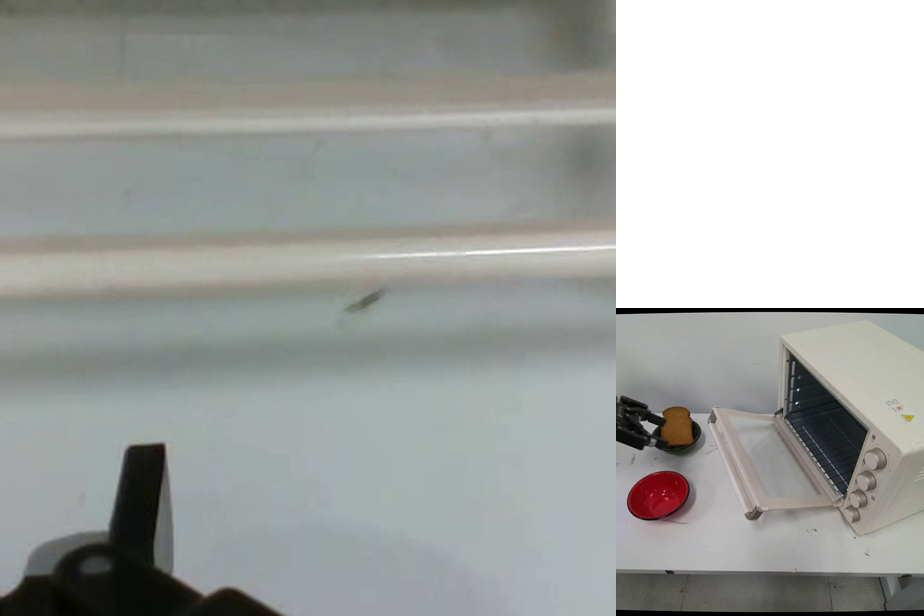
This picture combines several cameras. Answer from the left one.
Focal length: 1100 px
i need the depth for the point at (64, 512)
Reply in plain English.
The depth is 0.409 m.
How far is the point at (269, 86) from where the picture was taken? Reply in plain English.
0.321 m.
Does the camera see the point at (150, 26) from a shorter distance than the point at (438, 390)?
no
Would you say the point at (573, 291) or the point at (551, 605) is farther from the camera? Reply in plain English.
The point at (573, 291), I'd say.
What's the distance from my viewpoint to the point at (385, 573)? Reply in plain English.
Around 0.415 m.
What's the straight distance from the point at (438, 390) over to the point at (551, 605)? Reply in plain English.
I get 0.095 m.
